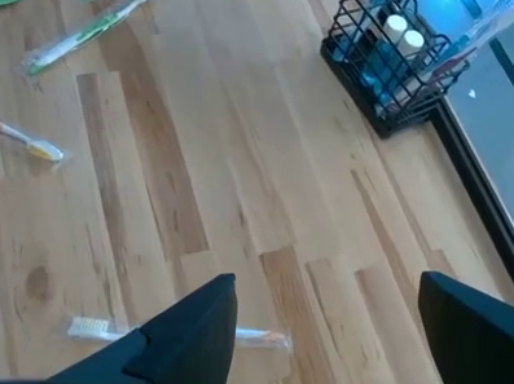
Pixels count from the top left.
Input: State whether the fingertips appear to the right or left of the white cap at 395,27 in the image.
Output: left
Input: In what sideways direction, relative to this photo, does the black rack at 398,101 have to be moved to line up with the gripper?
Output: left
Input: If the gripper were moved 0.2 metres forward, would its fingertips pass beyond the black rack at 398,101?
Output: no
